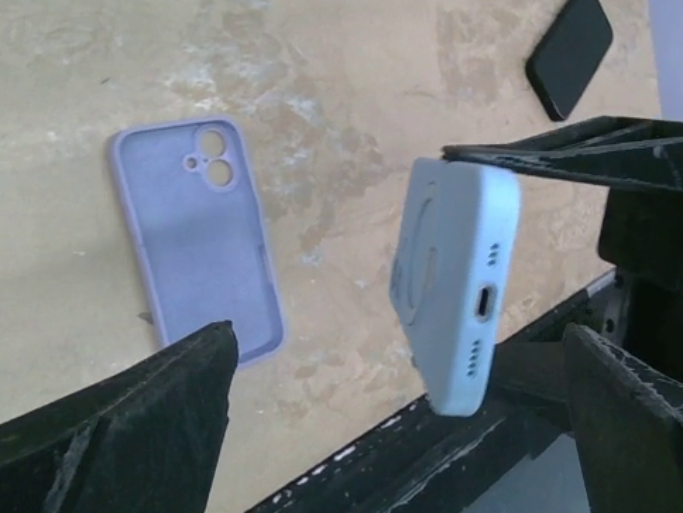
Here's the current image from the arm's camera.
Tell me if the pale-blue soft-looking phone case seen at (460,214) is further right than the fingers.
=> yes
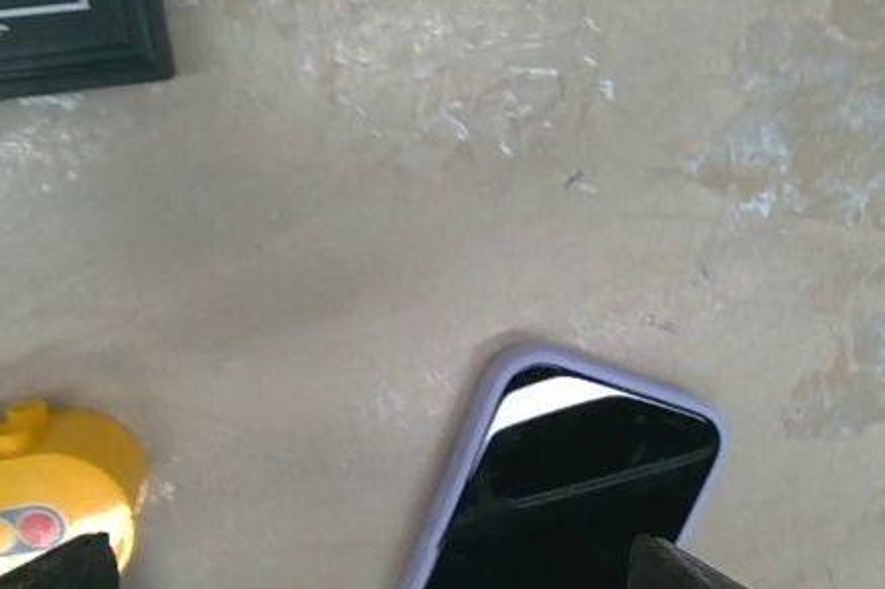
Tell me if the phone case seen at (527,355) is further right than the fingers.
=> yes
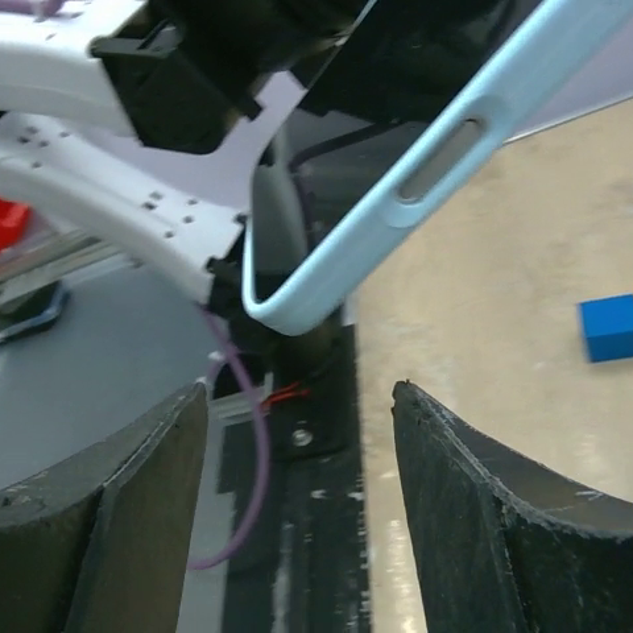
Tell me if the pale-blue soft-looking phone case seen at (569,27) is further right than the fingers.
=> yes
